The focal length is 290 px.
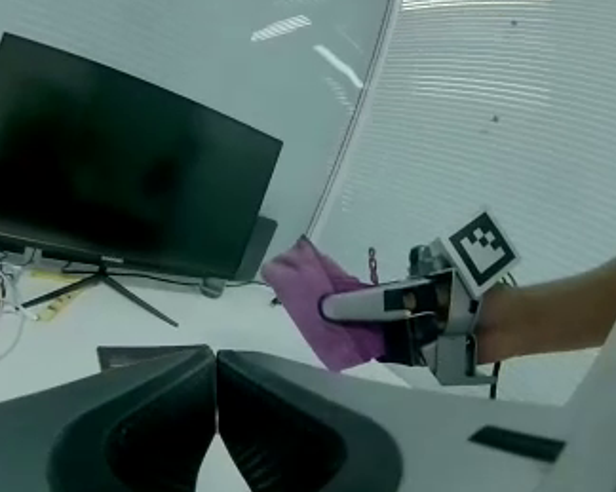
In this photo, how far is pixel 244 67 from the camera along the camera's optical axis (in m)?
0.697

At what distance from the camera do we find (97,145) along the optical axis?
1.267 ft

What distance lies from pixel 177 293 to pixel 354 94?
0.964 meters

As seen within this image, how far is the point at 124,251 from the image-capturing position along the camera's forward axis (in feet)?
1.609

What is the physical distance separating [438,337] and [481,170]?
29.49 inches

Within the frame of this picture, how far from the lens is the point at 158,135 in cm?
45.7

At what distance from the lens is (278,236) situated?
105.4 cm

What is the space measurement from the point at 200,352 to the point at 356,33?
4.005ft

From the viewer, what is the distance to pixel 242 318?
768 millimetres

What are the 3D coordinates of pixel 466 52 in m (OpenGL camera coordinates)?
(0.586, 0.626, -0.855)

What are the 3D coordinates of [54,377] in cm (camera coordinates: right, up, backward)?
(-34.3, -20.7, -29.2)

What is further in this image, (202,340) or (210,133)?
(202,340)

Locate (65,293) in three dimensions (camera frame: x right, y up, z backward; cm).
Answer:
(-47.1, -11.3, -43.9)

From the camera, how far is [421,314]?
0.273 metres

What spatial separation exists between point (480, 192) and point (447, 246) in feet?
2.317

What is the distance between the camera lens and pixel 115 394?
60 millimetres

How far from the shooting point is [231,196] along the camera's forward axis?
0.615m

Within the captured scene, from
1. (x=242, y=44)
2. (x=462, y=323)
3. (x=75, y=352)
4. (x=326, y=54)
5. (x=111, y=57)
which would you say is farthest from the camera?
(x=326, y=54)

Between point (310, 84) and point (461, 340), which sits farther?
point (310, 84)

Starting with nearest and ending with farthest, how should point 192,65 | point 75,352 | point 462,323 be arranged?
1. point 462,323
2. point 75,352
3. point 192,65

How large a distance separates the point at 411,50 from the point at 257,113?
2.250ft

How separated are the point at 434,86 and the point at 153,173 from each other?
966mm

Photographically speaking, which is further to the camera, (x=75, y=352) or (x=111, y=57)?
(x=111, y=57)
